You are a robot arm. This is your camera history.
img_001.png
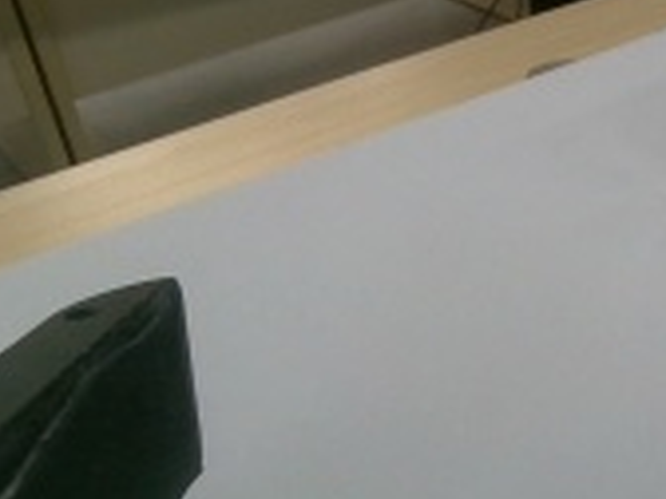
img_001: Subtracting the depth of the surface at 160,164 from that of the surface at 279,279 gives -12.4 centimetres.
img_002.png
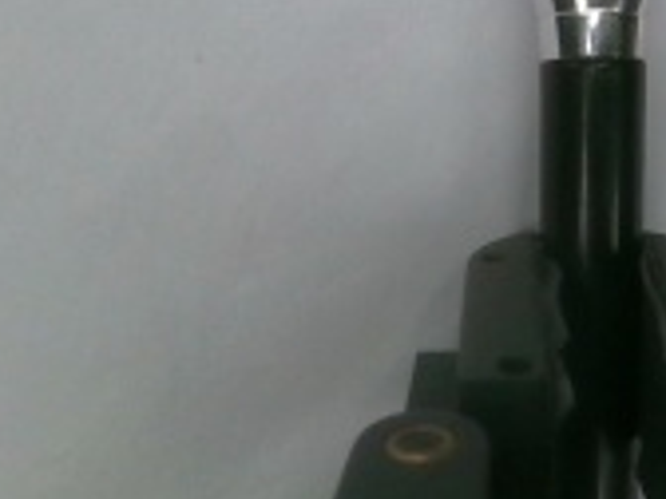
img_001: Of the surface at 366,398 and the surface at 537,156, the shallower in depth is the surface at 366,398.
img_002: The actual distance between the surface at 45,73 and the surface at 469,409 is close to 6.7 centimetres.
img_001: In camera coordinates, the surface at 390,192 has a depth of 34.6 centimetres.
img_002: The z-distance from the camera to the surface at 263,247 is 10.9 centimetres.
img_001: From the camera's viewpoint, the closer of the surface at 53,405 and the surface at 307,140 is the surface at 53,405.
